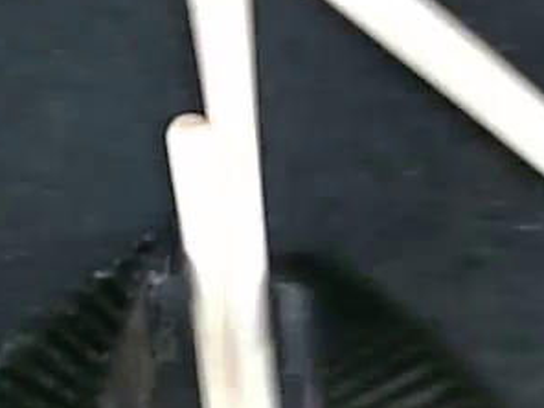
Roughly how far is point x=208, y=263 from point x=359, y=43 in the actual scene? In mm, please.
Close to 42mm.
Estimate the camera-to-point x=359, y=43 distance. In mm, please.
103mm or so.
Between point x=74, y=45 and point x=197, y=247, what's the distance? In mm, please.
They're about 35mm apart.
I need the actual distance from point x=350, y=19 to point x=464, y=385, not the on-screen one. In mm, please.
Approximately 45mm.
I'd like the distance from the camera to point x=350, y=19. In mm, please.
I'd say 101mm.
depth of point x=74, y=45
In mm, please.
110mm.
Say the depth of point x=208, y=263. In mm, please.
About 125mm.
